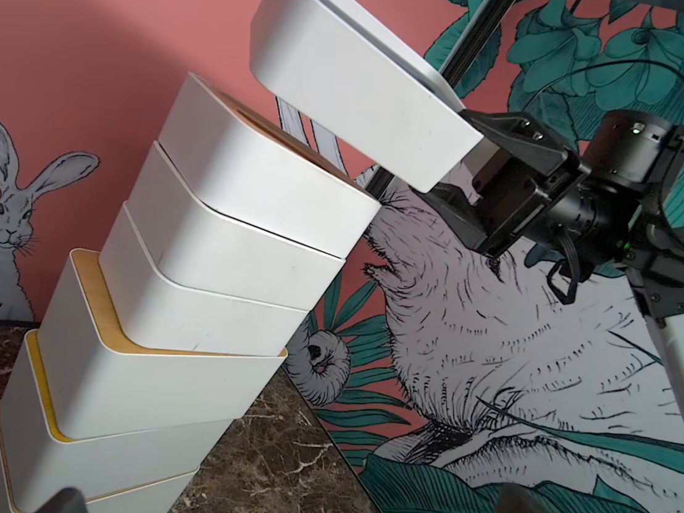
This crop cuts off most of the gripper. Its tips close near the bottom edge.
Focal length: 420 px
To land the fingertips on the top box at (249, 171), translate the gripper 3 cm to the left, 2 cm up and 23 cm forward.
